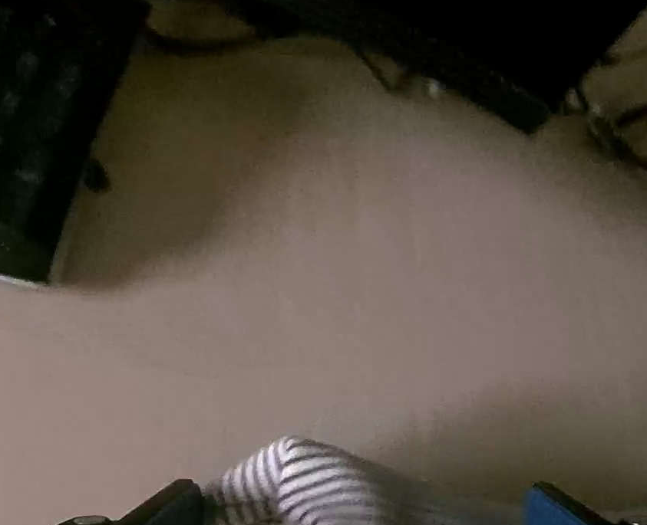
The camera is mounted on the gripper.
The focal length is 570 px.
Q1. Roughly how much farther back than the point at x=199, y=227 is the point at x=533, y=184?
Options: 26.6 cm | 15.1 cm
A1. 15.1 cm

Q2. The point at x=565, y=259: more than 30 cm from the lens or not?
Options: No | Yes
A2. Yes

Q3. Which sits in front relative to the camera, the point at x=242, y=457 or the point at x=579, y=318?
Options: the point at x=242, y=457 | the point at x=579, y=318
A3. the point at x=242, y=457

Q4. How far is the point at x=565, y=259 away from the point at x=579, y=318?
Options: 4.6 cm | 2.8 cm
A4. 4.6 cm

